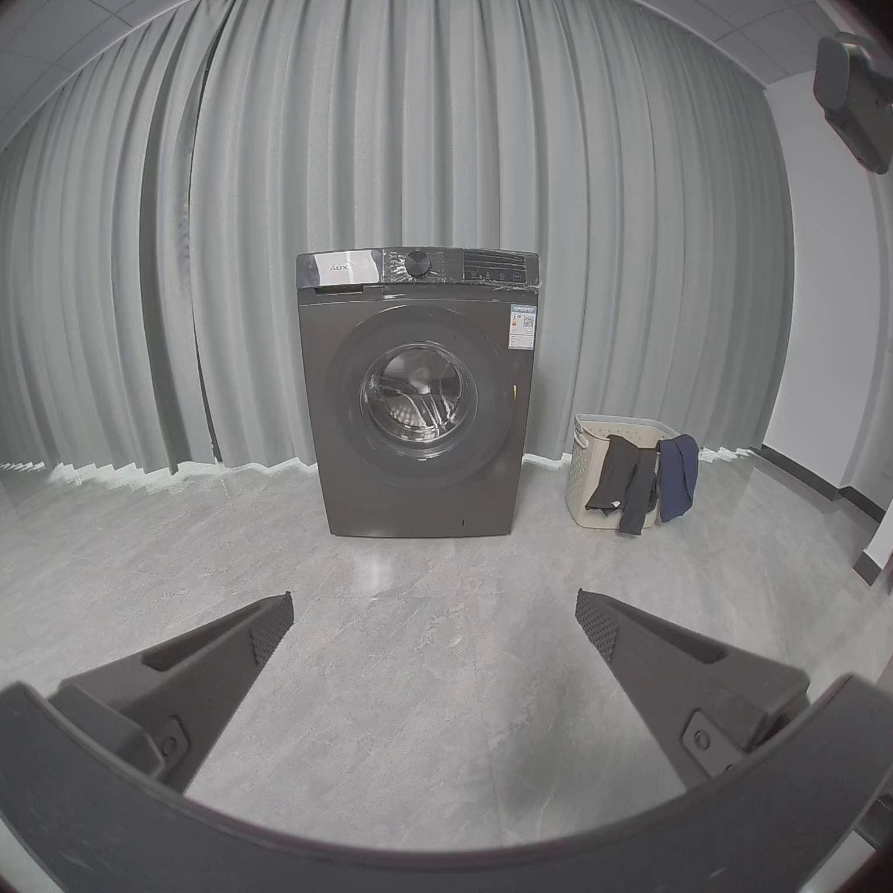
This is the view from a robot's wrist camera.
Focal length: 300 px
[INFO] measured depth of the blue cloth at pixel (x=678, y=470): 791 mm.
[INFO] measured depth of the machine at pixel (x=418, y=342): 688 mm.
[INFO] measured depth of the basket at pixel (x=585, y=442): 927 mm.
